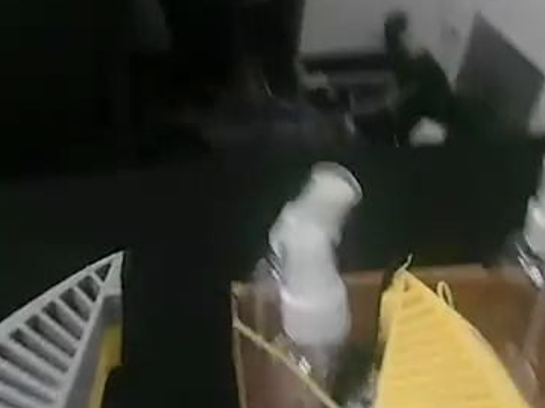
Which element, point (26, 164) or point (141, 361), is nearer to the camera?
point (141, 361)

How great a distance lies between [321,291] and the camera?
0.250 meters

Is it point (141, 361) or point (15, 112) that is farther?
point (15, 112)

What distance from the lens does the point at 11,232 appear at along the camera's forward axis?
45.2cm

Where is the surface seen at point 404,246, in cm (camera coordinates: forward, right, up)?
(45.4, 8.3, -2.6)

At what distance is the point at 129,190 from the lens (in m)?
0.487

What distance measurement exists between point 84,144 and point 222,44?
112.2cm

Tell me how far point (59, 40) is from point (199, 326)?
0.452m

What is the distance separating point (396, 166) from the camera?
520 millimetres

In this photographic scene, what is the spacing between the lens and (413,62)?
179.7 cm

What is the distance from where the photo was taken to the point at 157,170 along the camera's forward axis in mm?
509

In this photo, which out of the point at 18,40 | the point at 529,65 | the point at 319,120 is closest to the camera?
the point at 18,40

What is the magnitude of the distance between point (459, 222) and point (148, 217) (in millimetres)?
207

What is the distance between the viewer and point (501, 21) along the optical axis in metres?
1.409

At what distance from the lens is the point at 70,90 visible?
776mm

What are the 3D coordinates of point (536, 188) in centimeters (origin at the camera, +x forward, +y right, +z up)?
(50.8, 18.3, 1.2)

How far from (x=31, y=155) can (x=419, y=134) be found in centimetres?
102.0

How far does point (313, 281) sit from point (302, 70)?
1.783 m

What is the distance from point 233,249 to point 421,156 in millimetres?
172

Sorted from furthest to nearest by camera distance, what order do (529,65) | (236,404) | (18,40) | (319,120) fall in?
(319,120), (529,65), (18,40), (236,404)

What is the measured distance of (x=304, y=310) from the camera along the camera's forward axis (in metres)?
0.253

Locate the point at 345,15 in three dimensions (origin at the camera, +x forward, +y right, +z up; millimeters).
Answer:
(1895, 202, 518)

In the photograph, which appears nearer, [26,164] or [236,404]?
[236,404]
